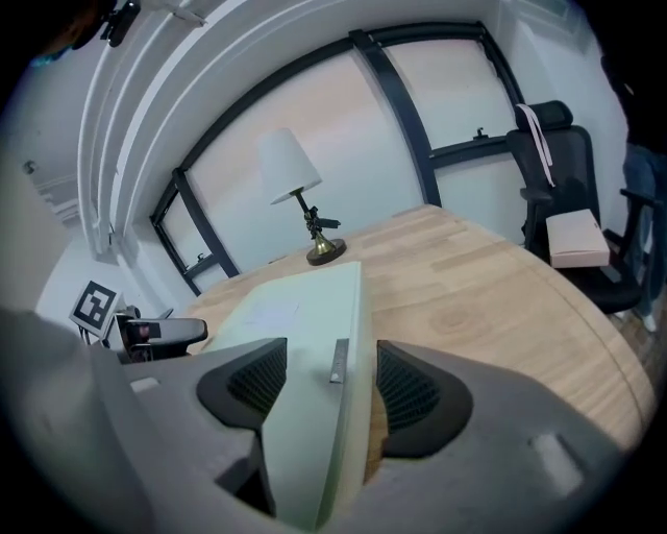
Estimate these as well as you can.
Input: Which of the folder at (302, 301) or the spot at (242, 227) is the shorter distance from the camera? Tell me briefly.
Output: That's the folder at (302, 301).
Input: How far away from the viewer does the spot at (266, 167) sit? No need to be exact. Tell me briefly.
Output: The spot at (266, 167) sits about 0.32 meters away.
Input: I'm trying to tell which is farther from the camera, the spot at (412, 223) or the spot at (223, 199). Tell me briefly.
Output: The spot at (223, 199) sits farther back.
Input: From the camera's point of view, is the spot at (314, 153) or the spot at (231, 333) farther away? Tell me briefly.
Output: That would be the spot at (314, 153).
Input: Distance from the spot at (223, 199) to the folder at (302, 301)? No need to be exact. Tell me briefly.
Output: Just about 1.26 meters.
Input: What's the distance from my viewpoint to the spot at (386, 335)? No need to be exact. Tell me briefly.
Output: Somewhere near 0.17 meters.
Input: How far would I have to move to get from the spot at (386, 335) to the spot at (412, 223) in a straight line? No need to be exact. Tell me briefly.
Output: 0.36 meters or so.
